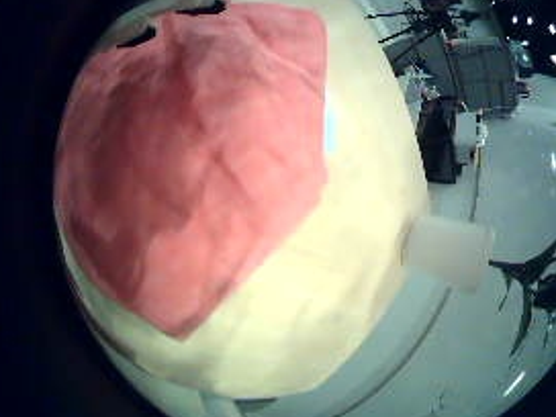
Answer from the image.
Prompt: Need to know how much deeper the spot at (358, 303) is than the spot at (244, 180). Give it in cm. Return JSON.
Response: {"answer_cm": 17.4}

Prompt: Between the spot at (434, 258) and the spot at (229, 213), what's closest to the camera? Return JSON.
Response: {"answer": "spot at (229, 213)"}

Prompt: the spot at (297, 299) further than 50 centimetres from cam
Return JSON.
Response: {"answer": false}

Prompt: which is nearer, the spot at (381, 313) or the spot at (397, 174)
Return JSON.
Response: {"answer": "spot at (397, 174)"}

